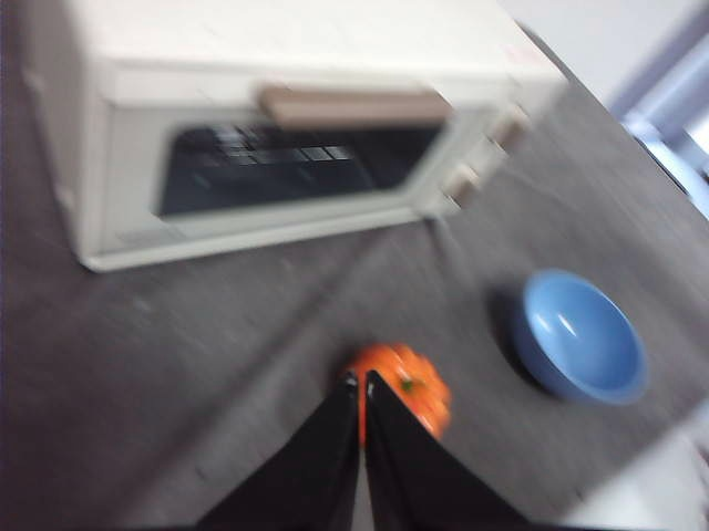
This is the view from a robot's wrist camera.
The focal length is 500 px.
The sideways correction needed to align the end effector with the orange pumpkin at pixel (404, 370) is 3 centimetres to the right.
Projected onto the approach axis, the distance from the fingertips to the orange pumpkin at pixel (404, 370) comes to 21 centimetres.
